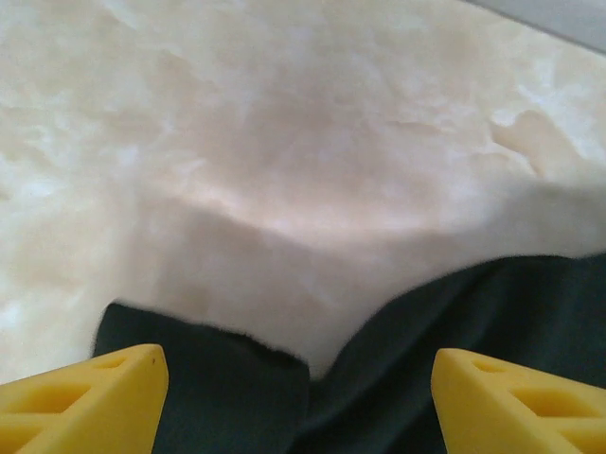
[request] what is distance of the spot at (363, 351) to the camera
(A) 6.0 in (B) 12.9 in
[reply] (A)
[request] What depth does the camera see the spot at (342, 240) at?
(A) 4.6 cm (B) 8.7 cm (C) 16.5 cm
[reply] (C)
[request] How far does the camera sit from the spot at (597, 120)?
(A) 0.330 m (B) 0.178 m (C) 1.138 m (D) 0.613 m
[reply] (B)
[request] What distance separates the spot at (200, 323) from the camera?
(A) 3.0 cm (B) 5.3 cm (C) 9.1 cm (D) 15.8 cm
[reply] (D)
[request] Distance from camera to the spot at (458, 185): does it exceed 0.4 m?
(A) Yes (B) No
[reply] (B)
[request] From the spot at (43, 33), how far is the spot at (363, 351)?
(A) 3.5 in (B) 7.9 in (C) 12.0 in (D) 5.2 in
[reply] (B)
